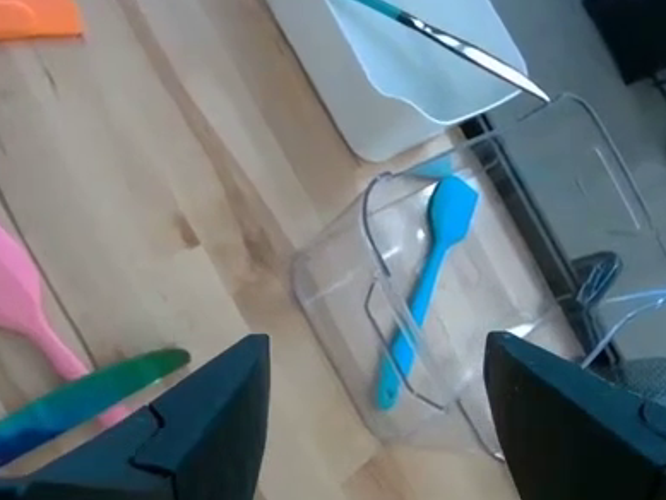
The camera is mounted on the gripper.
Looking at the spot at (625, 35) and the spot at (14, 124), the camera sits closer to the spot at (14, 124).
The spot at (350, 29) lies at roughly 45.8 centimetres from the camera.
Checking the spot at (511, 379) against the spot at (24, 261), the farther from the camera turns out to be the spot at (24, 261).
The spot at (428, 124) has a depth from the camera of 36.9 centimetres.
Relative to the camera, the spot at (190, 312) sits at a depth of 32.6 centimetres.
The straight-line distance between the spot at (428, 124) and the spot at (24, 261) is 25.2 centimetres.
